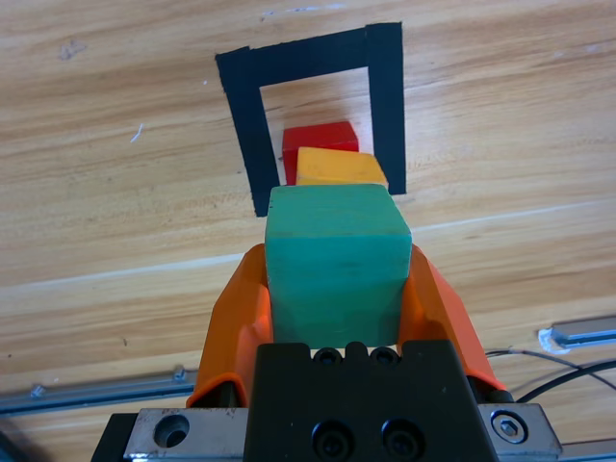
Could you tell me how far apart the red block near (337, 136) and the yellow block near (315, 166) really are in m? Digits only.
0.040
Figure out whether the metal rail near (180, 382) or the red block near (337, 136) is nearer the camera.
red block
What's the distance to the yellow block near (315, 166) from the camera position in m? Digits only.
0.174
